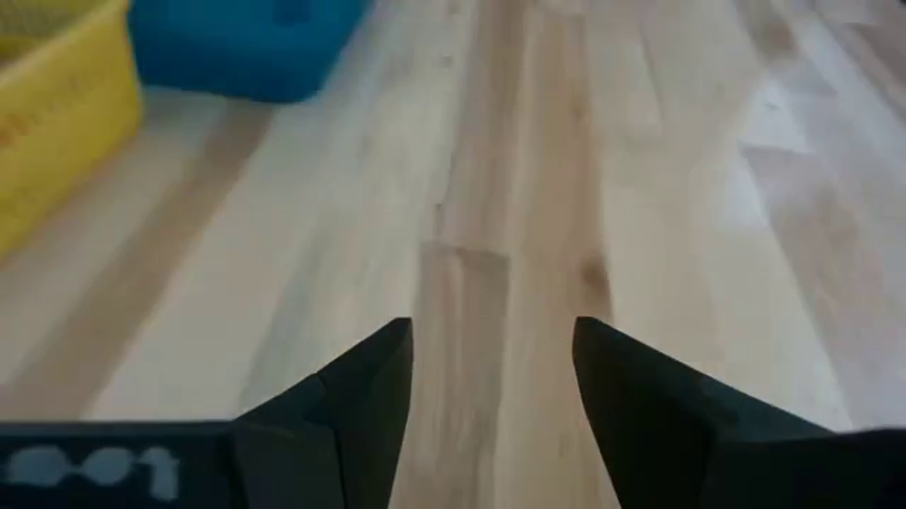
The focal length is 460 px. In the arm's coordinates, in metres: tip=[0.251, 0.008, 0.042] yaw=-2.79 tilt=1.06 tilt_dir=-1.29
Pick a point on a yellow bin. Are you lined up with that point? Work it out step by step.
Yellow bin: pixel (71, 101)
Going straight down, the gripper lands at: (467, 425)
Error right in the image ≈ -0.163 m
Error up in the image ≈ 0.109 m
Image right, in the arm's axes = (cos(yaw), sin(yaw)) = (cos(-2.79), sin(-2.79)) = (-0.939, -0.344)
Image up, in the arm's axes = (-sin(yaw), cos(yaw)) = (0.344, -0.939)
Move = error right * image right + error up * image up = -0.163 * (-0.939, -0.344) + 0.109 * (0.344, -0.939) = (0.191, -0.046) m
Target = tip + move = (0.251, 0.008) + (0.191, -0.046) = (0.442, -0.038) m
Distance to move = sqrt(0.191^2 + (-0.046)^2) = 0.196 m
Lined up (within 0.02 m)? 0.196 >= 0.02, so no
